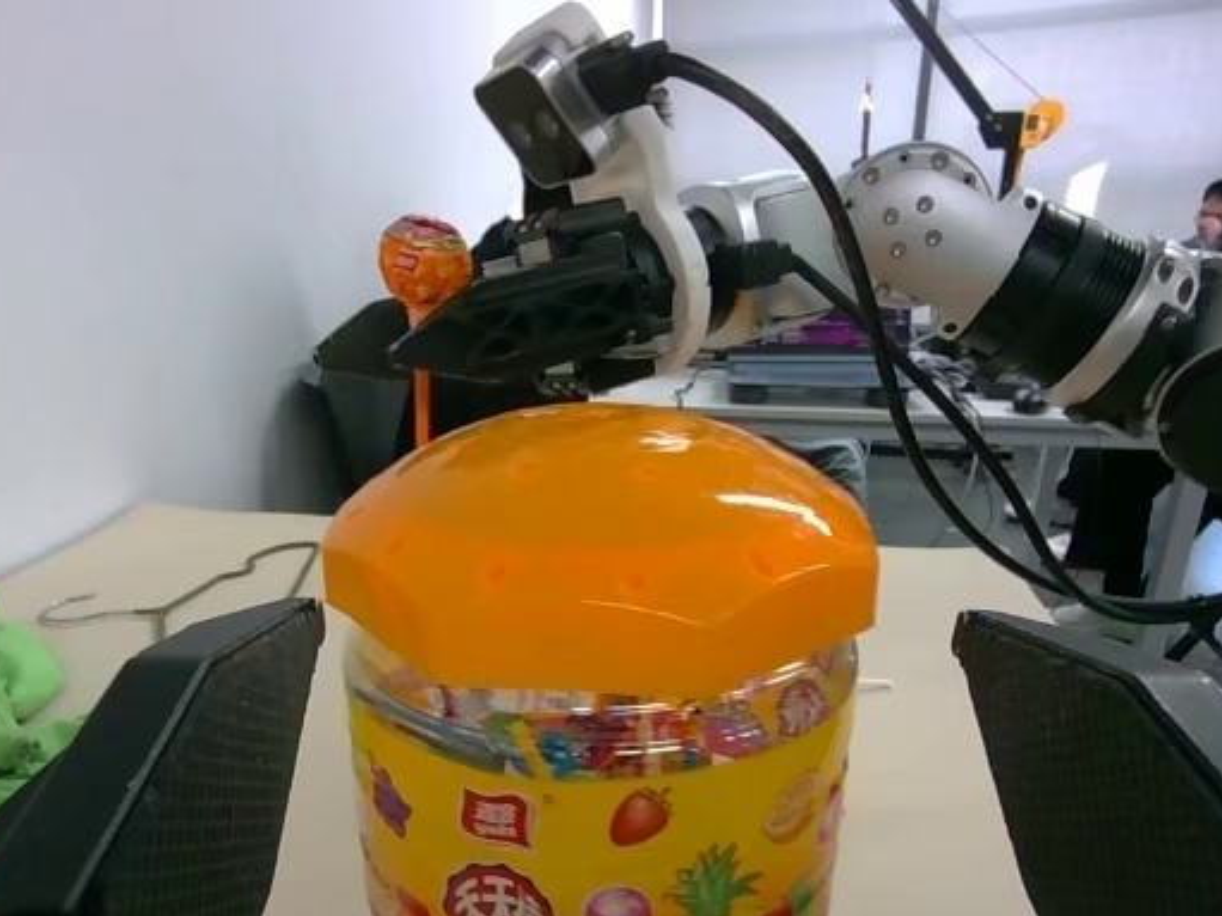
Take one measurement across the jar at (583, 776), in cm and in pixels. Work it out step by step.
True size ~ 11.7 cm
Endpoints: (357, 776), (845, 776)
Size in the image = 845 - 357 = 488 px
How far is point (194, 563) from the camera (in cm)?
75.7
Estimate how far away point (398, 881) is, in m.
0.233
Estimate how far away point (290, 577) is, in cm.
72.7
